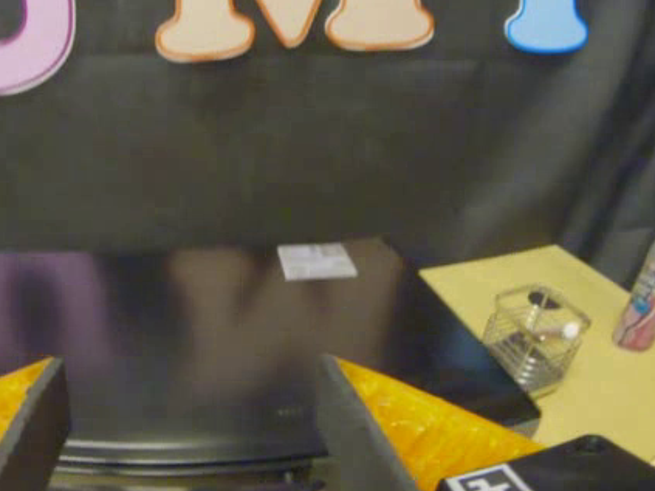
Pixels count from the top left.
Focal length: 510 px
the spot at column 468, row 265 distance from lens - 741 mm
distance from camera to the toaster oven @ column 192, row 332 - 268 mm
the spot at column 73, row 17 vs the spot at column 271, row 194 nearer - the spot at column 73, row 17
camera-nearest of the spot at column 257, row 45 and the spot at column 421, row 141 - the spot at column 257, row 45
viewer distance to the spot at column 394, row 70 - 614 mm
